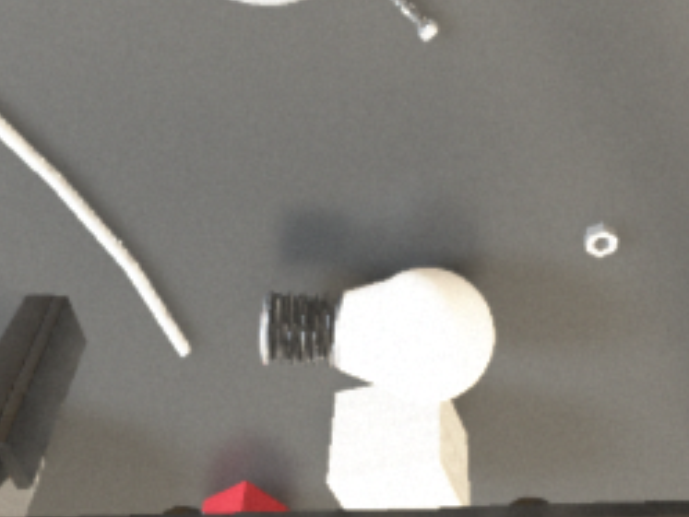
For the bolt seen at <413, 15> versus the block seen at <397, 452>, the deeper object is the block.
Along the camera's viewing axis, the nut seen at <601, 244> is 30.0 centimetres out.
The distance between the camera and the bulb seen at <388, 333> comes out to 28.8 centimetres.
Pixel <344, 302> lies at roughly 29.8 centimetres from the camera.
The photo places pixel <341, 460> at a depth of 34.0 centimetres.
